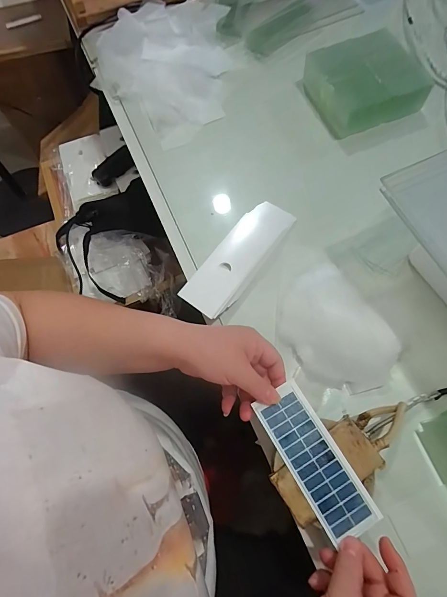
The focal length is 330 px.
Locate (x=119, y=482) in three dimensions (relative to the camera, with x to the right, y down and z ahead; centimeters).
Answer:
(-7.6, 13.5, 24.0)

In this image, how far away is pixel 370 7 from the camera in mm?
601

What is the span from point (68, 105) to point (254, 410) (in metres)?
1.359

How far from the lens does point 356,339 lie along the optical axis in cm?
38.1

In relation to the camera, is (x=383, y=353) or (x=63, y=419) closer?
(x=63, y=419)

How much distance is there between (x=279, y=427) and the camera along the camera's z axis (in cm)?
33.1

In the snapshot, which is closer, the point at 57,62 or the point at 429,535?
the point at 429,535

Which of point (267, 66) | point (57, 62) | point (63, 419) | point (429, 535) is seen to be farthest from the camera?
point (57, 62)

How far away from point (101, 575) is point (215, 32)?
71.6 cm

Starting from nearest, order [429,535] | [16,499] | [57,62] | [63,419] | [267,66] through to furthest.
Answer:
[16,499]
[63,419]
[429,535]
[267,66]
[57,62]

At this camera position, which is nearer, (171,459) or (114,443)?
(114,443)

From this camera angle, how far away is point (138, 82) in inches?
21.28

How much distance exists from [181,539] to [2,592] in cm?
13.6

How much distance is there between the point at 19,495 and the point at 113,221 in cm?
60.7

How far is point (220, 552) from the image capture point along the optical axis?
46.8 centimetres

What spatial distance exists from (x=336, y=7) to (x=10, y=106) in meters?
1.147

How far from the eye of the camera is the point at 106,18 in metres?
0.602

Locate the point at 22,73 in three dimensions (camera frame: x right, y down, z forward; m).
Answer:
(-0.698, -0.781, 1.141)

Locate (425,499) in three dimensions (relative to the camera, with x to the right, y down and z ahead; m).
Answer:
(0.209, 0.207, 0.340)

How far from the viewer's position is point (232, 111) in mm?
539

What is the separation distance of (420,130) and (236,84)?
302 mm

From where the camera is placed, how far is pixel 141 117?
20.62 inches

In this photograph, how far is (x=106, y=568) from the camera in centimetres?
21.0
